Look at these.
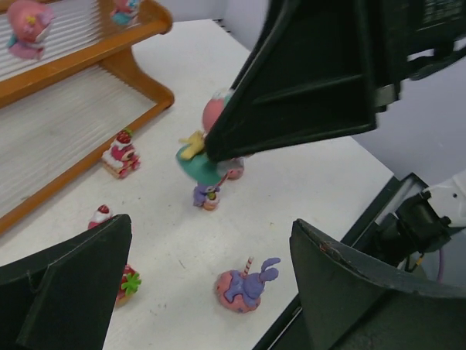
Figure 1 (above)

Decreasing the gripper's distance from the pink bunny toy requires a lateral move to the left.
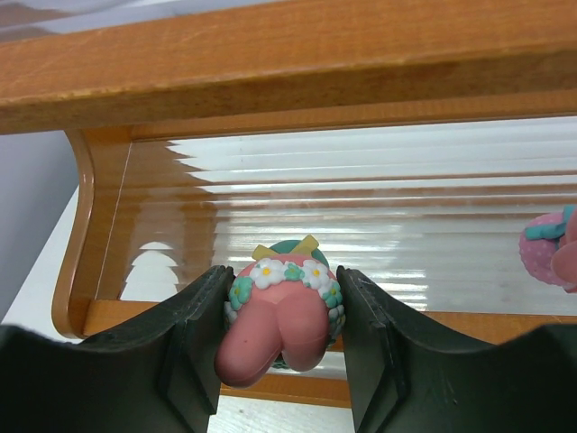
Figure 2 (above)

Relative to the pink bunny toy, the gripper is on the left.
